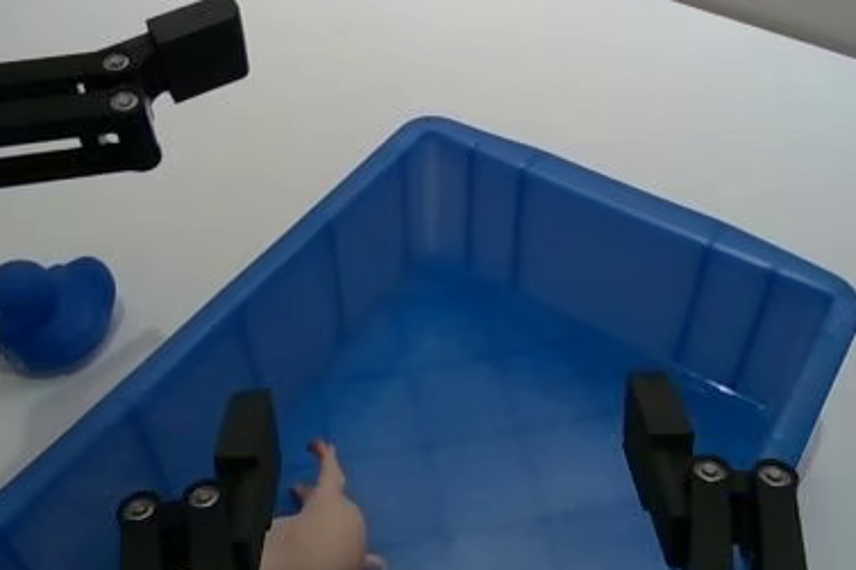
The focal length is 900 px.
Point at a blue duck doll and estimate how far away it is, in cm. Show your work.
Position in the image: (51, 312)
Edges: (45, 264), (45, 375)
Span in pixels = 375 - 264 = 111 px
Real span ≈ 4.4 cm
Distance from the camera = focal length × real span / span in pixels = 900 × 4.4 / 111 = 35.7 cm
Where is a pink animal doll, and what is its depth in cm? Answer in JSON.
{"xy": [298, 566], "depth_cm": 26.2}
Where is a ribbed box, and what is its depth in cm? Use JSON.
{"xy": [634, 205], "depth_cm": 32.1}
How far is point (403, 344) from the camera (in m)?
0.360
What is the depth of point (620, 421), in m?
0.332
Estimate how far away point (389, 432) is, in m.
0.330
